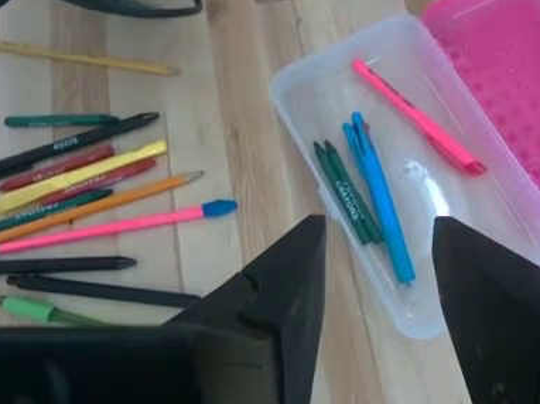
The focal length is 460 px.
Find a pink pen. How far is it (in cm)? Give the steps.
Pixel: (447, 146)
Endpoints: (354, 59), (478, 175)
Size in pixels = √((478 - 354)² + (175 - 59)²) = 170 px
True size ≈ 13.5 cm
Depth = focal length · true size / size in pixels = 460 · 13.5 / 170 = 36.5 cm
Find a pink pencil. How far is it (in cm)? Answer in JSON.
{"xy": [215, 208], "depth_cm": 34.1}
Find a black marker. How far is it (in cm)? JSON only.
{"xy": [14, 164], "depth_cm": 34.6}
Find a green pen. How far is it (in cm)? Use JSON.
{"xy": [92, 195], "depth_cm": 34.3}
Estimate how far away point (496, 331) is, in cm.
7.3
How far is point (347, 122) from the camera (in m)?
0.371
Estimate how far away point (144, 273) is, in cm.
33.0
